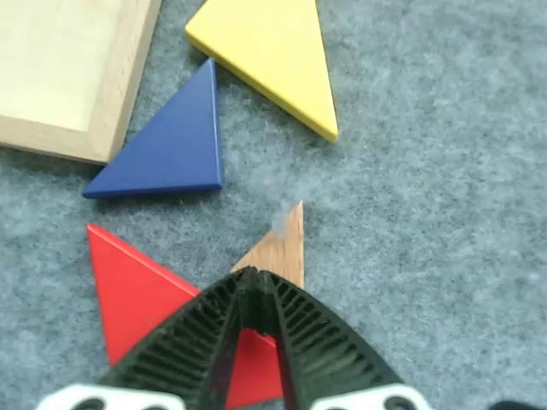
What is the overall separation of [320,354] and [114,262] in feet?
0.252

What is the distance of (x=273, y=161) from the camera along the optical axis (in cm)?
14.1

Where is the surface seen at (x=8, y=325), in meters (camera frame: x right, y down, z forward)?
(-0.093, 0.040, 0.130)

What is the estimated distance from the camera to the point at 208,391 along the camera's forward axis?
80mm

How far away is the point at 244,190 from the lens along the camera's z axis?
0.456ft

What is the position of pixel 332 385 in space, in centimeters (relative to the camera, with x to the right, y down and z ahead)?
(1.0, 3.7, 7.9)

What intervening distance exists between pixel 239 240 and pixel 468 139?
93 mm

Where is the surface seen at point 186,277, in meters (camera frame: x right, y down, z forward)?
(-0.034, 0.025, 0.134)

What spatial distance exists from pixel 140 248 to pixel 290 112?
7.2 centimetres

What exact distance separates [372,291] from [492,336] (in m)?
0.045

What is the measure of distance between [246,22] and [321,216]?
7.4 centimetres

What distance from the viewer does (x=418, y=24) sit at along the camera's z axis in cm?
15.0

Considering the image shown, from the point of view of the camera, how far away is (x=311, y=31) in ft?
0.453

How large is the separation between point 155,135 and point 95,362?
0.079m

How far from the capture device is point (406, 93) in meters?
0.146

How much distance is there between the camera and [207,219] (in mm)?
137

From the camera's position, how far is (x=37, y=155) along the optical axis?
0.453 feet

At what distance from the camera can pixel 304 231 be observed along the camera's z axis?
0.453ft
